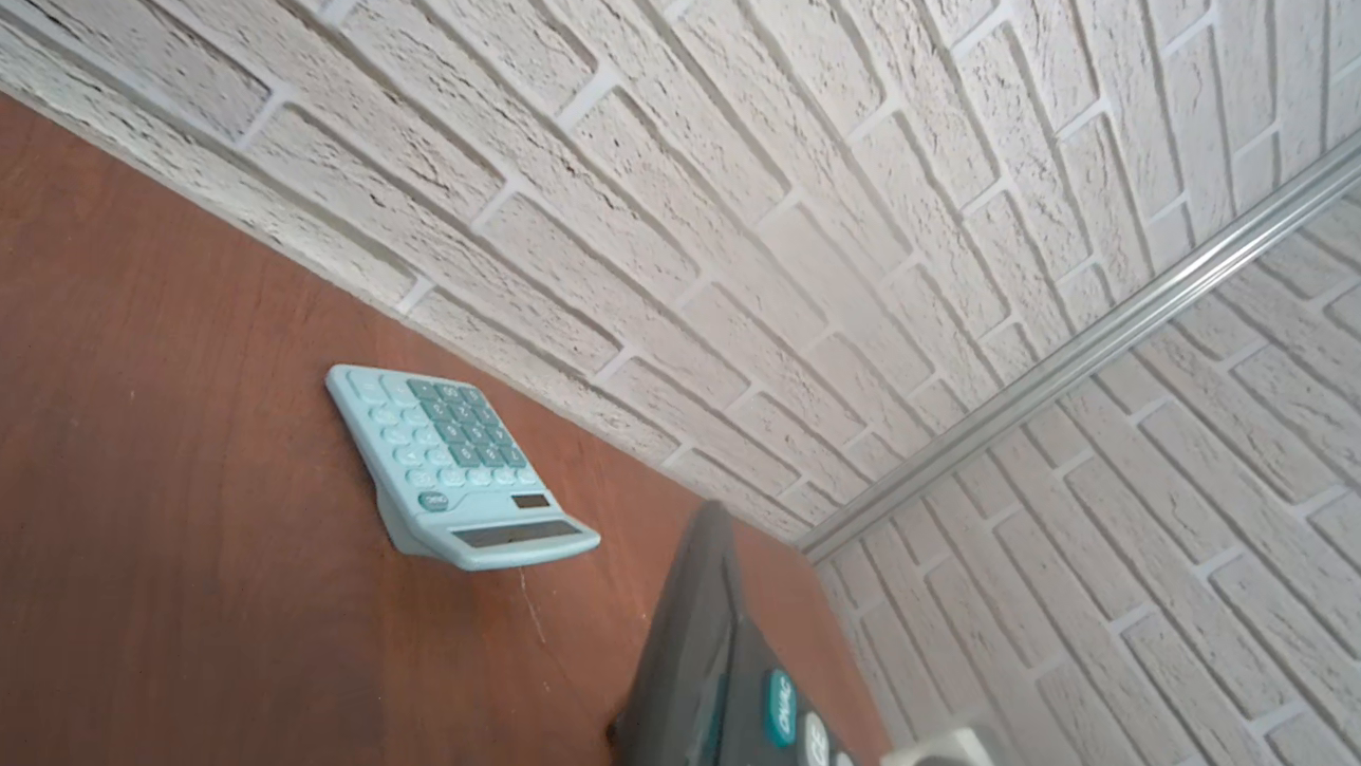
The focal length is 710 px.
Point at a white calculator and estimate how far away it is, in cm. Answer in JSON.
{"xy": [467, 505], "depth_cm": 38.5}
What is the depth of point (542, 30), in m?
0.448
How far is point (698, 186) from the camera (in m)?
0.544
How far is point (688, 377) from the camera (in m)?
0.664
